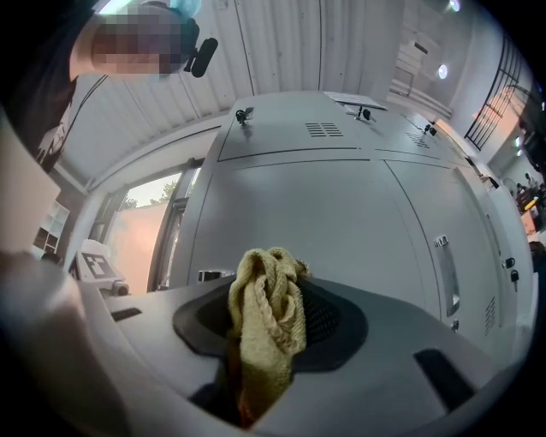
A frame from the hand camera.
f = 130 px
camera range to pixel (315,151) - 7.6 in
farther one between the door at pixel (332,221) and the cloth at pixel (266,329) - the door
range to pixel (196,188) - 7.3 in
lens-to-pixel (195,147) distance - 52.4 in
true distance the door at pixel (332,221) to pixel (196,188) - 7.9 in
